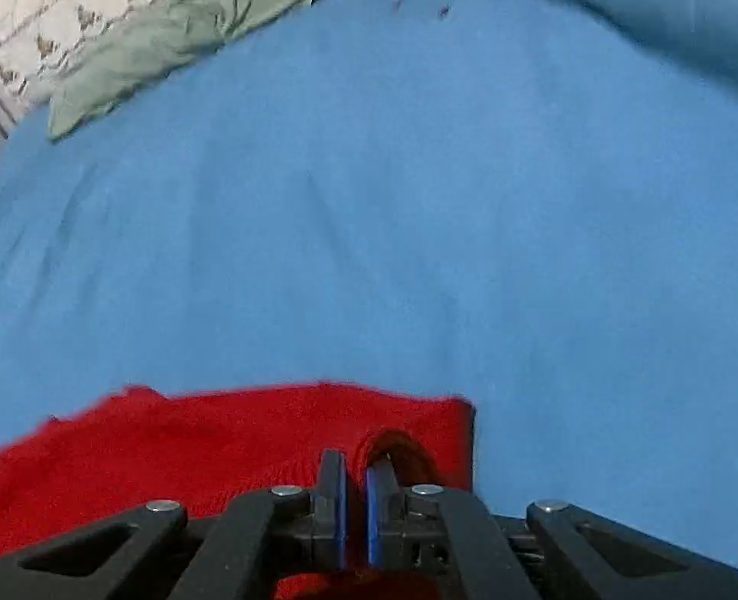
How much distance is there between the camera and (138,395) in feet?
1.099

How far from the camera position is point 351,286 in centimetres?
34.3

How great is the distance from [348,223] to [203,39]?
0.796 metres

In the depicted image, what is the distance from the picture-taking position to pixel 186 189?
21.54 inches

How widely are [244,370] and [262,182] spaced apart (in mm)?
220

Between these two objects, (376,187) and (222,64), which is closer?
(376,187)

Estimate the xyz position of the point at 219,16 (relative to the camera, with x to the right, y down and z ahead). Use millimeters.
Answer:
(-281, -550, 974)

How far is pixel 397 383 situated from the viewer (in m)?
0.277

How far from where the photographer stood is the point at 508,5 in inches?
23.48

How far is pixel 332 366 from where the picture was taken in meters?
0.301

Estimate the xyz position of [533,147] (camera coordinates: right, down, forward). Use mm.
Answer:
(112, -105, 369)

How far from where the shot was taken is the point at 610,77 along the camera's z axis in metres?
0.390

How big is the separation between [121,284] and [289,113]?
0.850 feet

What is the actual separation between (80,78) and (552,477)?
3.933 ft

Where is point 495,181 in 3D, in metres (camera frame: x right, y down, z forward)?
(0.082, -0.077, 0.359)

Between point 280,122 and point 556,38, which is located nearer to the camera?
point 556,38

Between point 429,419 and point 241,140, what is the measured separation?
17.42 inches

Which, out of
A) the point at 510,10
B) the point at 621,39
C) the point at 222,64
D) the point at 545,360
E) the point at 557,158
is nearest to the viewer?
the point at 545,360

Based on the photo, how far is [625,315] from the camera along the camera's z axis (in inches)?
9.85

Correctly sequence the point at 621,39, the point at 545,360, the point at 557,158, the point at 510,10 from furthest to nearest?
the point at 510,10, the point at 621,39, the point at 557,158, the point at 545,360

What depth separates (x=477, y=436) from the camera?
0.239 metres

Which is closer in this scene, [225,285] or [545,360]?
[545,360]

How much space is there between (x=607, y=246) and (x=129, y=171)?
0.594 metres
